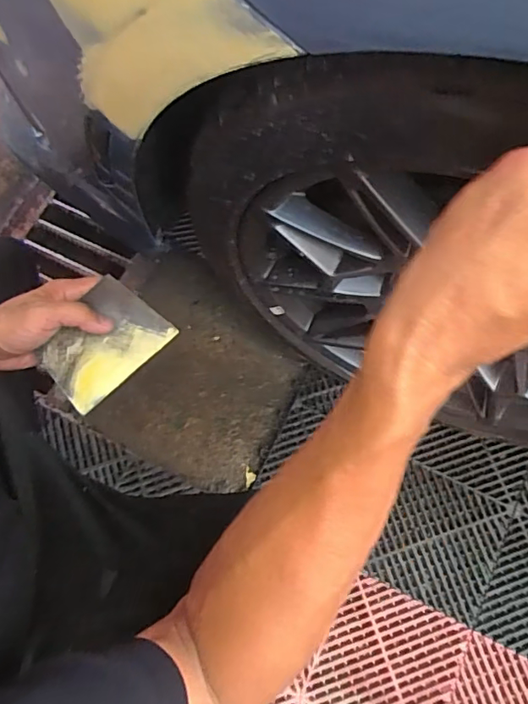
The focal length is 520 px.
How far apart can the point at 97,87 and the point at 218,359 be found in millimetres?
565

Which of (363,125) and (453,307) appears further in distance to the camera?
(363,125)

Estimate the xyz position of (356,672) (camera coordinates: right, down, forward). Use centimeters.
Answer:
(14.1, 48.7, 79.3)

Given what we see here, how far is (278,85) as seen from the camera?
403 mm

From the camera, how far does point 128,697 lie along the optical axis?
0.779ft

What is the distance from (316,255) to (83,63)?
29.1 centimetres

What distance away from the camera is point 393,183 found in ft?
1.404

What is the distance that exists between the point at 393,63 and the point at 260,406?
0.660 meters

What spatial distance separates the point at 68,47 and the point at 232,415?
619 millimetres

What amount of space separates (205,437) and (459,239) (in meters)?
0.749

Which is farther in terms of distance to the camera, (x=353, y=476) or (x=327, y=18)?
(x=327, y=18)

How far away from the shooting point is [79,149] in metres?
0.621

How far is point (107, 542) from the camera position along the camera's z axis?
0.459 m

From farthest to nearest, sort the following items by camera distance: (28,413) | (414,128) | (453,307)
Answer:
(28,413)
(414,128)
(453,307)

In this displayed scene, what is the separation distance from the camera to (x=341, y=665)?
0.798 m

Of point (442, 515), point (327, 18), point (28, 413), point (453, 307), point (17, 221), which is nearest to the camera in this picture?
point (453, 307)

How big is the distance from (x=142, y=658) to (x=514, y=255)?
9.89 inches

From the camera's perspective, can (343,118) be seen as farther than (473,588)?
No

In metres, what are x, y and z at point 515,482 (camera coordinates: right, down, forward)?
(0.420, 0.218, 0.871)

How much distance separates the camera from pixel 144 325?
516 mm

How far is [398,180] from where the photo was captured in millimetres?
424

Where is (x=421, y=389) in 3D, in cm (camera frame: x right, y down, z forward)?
(6.8, 1.6, 22.5)

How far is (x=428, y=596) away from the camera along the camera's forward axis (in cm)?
82.0
